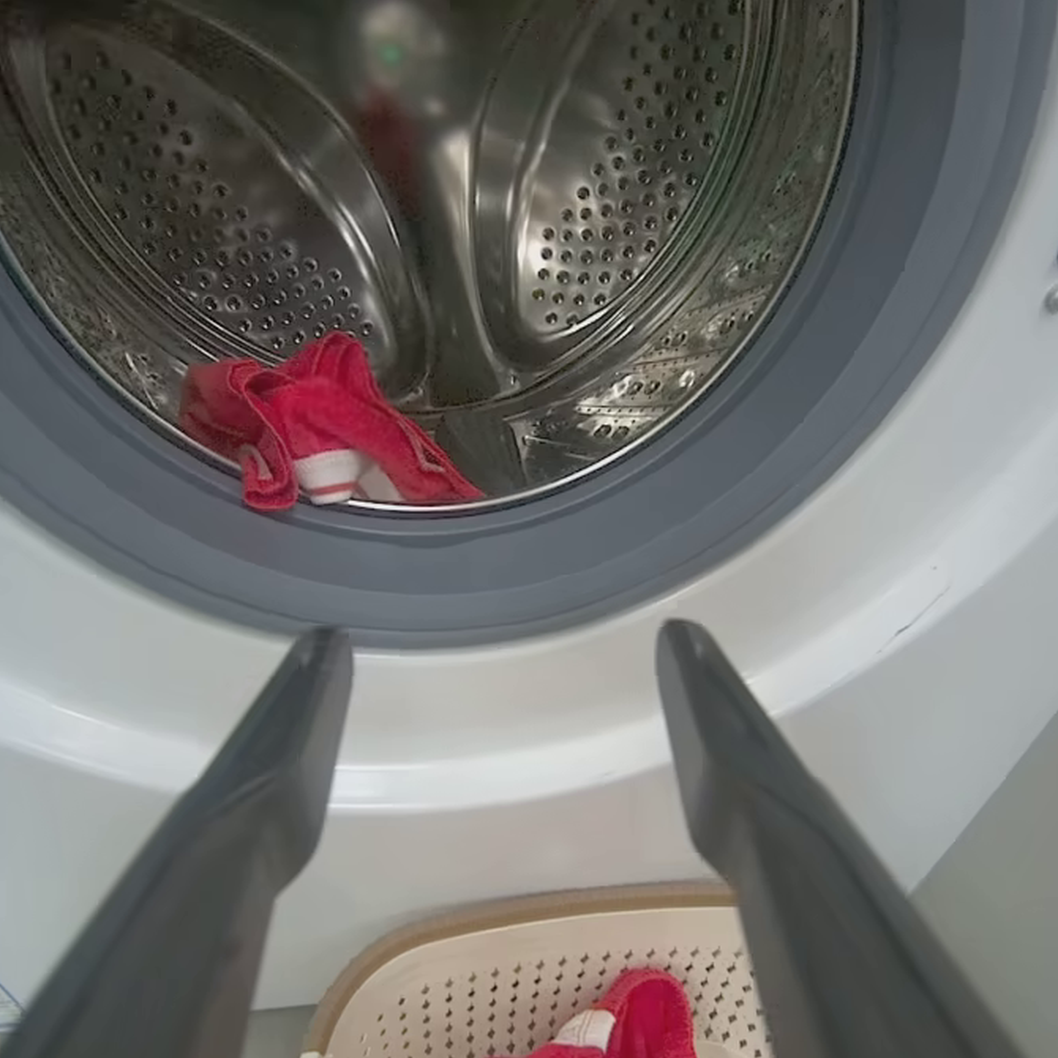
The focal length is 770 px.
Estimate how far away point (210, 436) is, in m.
0.337
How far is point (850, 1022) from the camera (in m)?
0.057
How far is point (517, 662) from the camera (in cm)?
32.8
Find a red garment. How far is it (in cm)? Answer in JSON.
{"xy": [300, 420], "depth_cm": 34.0}
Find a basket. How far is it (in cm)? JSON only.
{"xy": [461, 992], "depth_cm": 42.5}
